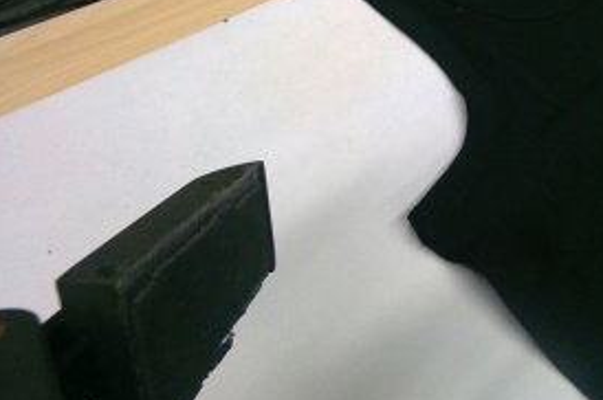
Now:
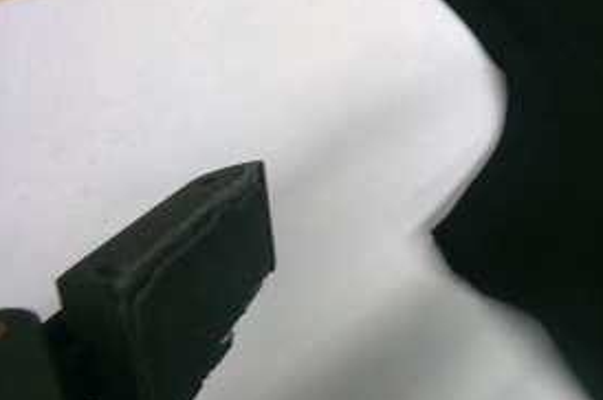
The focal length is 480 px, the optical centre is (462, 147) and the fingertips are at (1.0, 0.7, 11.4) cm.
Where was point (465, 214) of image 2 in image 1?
[432, 203]
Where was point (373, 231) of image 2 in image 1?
[365, 220]
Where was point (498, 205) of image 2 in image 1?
[458, 197]
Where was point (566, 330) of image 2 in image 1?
[510, 287]
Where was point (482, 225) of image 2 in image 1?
[446, 212]
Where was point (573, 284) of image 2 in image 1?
[515, 252]
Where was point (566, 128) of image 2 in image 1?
[513, 138]
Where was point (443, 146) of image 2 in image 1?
[418, 157]
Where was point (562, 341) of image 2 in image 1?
[506, 294]
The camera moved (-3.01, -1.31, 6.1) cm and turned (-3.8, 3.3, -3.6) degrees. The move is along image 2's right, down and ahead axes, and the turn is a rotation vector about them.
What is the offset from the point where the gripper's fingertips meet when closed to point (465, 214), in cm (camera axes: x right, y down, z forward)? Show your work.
Match in image 1: (432, 203)
Lens distortion: small
Without the rotation = (432, 203) rotated by (3.8, -3.3, 3.6) degrees = (402, 168)
Disparity in x = 402 − 465 = -63 px
Pixels from centre = 402 − 462 = -60 px
Depth = (focal length × move right − pixels from centre × move ahead) / disparity = (480 × (-3.01) − (-60) × 6.1) / (-63) = (-1444.8 − (-366)) / (-63) = -1078.8 / (-63) = 17.1 cm
Right of the camera = (x − centre x) × depth / focal length = (465 − 462) × 17.1 / 480 = 0.1 cm
Down from the camera = (y − centre y) × depth / focal length = (214 − 147) × 17.1 / 480 = 2.4 cm
Offset = (right, down, depth) − fingertips = (0.1, 2.4, 17.1) − (1.0, 0.7, 11.4) = (-0.9, 1.7, 5.7) cm
Between the fingers? no
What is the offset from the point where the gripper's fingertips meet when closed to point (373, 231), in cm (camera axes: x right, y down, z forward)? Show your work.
Match in image 1: (365, 220)
Lens distortion: small
Without the rotation = (365, 220) rotated by (3.8, -3.3, 3.6) degrees = (333, 181)
Disparity in y = 181 − 231 = -50 px
Pixels from centre = 181 − 147 = 34 px
Depth = (focal length × move down − pixels from centre × move ahead) / disparity = (480 × (-1.31) − 34 × 6.1) / (-50) = (-628.8 − 207.4) / (-50) = -836.2 / (-50) = 16.7 cm
Right of the camera = (x − centre x) × depth / focal length = (373 − 462) × 16.7 / 480 = -3.1 cm
Down from the camera = (y − centre y) × depth / focal length = (231 − 147) × 16.7 / 480 = 2.9 cm
Offset = (right, down, depth) − fingertips = (-3.1, 2.9, 16.7) − (1.0, 0.7, 11.4) = (-4.1, 2.2, 5.3) cm
Between the fingers? no
